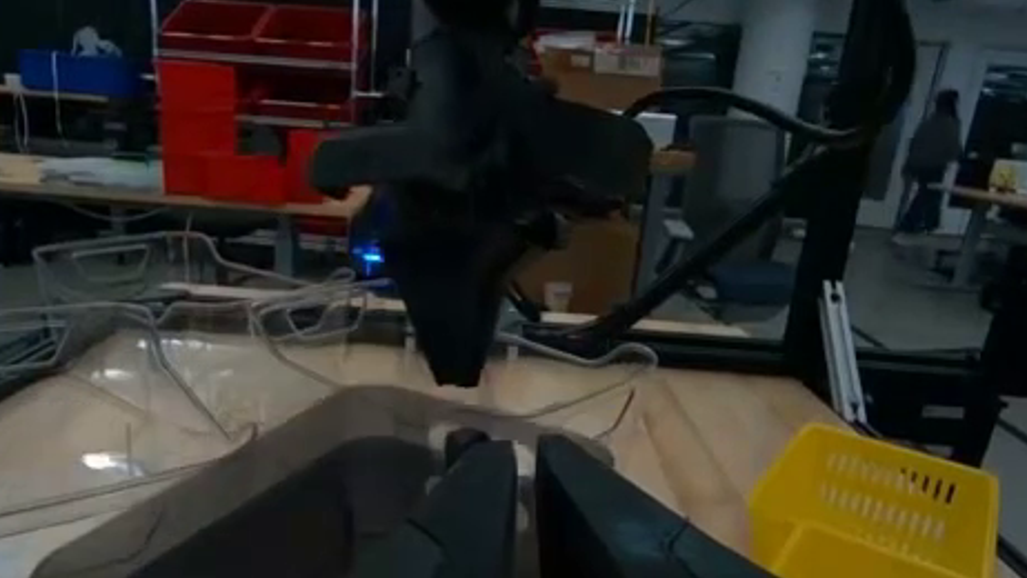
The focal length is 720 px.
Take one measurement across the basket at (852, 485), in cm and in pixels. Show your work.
Real size ≈ 14.2 cm
Edges: (755, 491), (996, 511)
Size in the image = √((996 − 755)² + (511 − 491)²) = 242 px
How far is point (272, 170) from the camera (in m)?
2.114
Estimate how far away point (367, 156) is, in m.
0.276
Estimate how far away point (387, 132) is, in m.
0.274
